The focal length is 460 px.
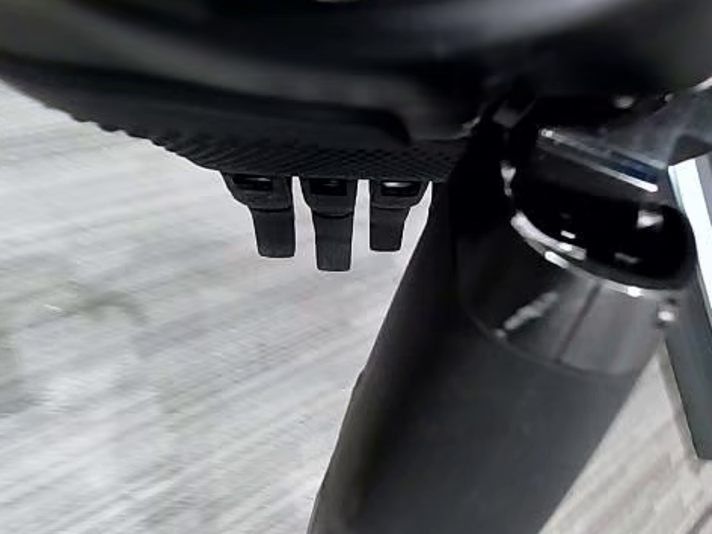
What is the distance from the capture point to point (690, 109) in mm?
60

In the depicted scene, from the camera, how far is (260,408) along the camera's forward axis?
613 millimetres

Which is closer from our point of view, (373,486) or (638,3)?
(638,3)

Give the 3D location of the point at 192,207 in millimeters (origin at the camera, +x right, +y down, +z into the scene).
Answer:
(-207, -75, 596)

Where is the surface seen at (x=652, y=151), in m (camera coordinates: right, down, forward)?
(0.043, -0.017, 0.063)

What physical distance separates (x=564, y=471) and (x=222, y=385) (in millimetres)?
574

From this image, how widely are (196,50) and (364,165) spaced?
0.127 ft

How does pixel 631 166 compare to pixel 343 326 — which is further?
pixel 343 326

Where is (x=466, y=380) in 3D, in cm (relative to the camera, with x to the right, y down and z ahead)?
(1.7, 1.7, 6.9)

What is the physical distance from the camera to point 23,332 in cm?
51.8

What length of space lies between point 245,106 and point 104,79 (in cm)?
1.7

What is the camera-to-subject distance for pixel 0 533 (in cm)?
49.7

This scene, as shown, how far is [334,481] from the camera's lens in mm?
102

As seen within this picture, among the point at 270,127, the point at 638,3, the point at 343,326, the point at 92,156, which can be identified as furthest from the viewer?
the point at 343,326

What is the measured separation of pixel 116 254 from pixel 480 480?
572mm

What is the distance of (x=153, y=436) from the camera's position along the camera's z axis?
1.835ft

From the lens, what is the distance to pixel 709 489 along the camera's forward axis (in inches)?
39.59

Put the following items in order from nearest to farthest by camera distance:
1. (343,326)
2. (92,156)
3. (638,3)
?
(638,3), (92,156), (343,326)

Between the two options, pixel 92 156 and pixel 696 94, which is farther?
pixel 92 156

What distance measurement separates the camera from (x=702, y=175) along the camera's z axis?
843mm

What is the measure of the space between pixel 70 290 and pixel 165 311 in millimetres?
100

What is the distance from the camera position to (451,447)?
74 millimetres

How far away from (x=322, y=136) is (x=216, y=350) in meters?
0.565
